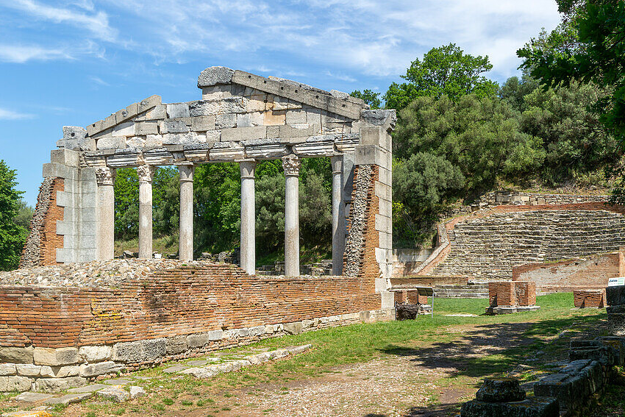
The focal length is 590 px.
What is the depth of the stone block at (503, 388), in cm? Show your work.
Edge pixels: (475, 393), (525, 392)
True span ≈ 38.3 cm
Apparent span = √((525 − 475)² + (393 − 392)²) = 50 px
Distance = focal length × true span ÷ apparent span = 590 × 38.3 ÷ 50 = 451.9 cm
